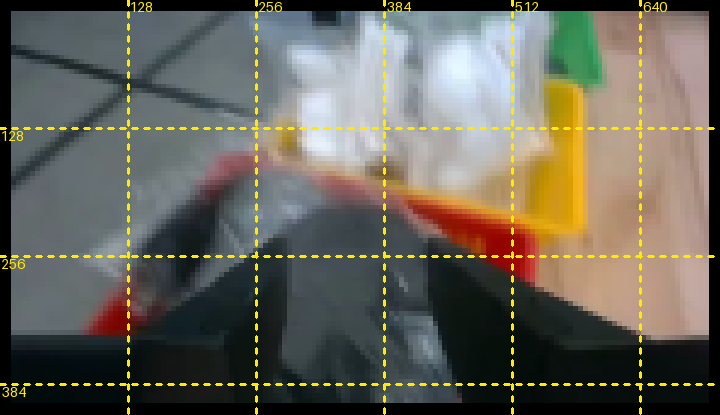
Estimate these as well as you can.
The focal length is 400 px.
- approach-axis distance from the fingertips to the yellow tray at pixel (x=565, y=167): 0.093 m.
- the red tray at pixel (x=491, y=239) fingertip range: 0.091 m.
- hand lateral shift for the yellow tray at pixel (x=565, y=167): Right: 0.109 m.
